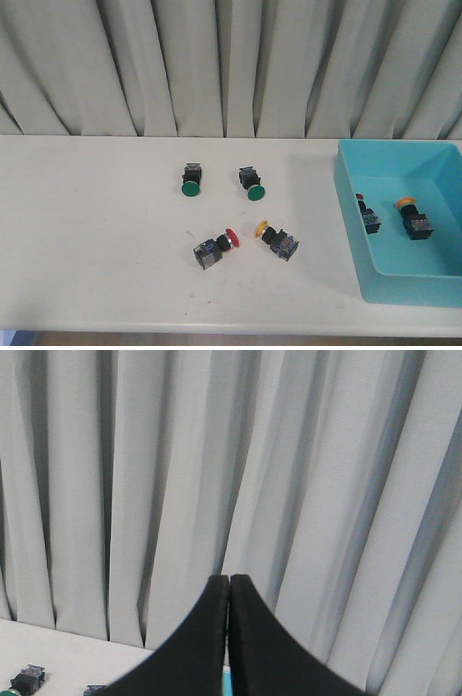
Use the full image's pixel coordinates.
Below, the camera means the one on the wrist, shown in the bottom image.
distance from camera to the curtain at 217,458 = 57.4 centimetres.
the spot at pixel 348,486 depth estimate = 55.4 centimetres.
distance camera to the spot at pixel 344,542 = 60.2 centimetres.
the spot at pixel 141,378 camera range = 54.1 centimetres.
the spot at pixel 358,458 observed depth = 53.7 centimetres.
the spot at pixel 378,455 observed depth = 55.4 centimetres.
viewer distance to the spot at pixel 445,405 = 48.6 centimetres.
